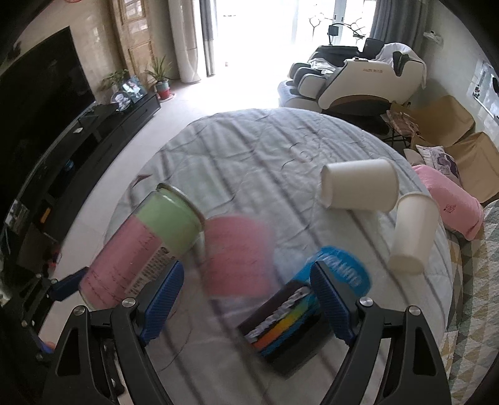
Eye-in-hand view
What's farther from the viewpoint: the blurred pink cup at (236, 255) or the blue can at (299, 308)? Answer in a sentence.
When the blurred pink cup at (236, 255) and the blue can at (299, 308) are compared by camera distance, the farther is the blurred pink cup.
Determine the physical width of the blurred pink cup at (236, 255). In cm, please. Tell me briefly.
The blurred pink cup at (236, 255) is roughly 5.7 cm across.
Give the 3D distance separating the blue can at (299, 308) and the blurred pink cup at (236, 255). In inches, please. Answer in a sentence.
The blue can at (299, 308) and the blurred pink cup at (236, 255) are 2.4 in apart.
